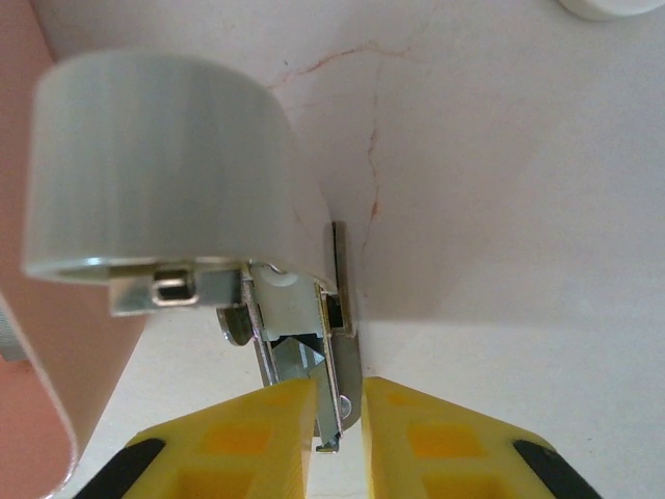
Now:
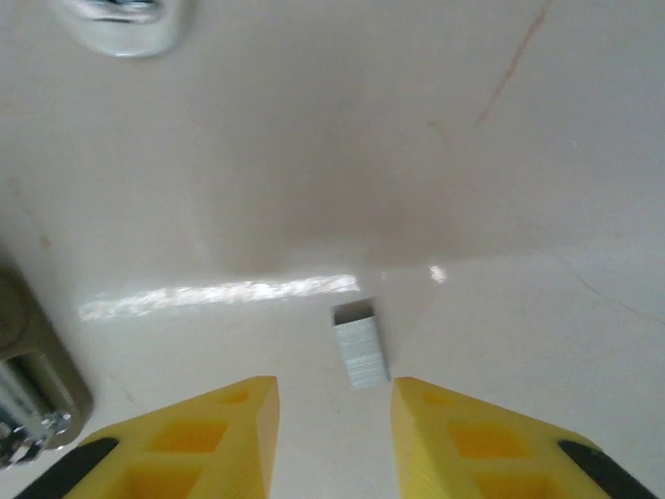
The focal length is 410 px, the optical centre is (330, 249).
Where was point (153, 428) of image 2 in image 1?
on the gripper
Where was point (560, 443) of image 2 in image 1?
on the gripper
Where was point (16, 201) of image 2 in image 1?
[366, 159]
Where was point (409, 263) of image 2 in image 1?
out of view
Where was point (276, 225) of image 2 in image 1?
[635, 238]
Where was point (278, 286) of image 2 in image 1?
[600, 305]
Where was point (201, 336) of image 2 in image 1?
[489, 343]
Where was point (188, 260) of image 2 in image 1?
[519, 259]
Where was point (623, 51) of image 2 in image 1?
out of view
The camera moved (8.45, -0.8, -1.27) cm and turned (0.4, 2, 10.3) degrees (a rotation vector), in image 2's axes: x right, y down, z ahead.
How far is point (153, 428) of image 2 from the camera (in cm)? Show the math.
Match in image 1: it moves with the camera, so can't triangulate
Estimated depth ~ 6.7 cm
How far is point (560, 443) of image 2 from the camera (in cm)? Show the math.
Match in image 1: it moves with the camera, so can't triangulate
Estimated depth ~ 6.2 cm
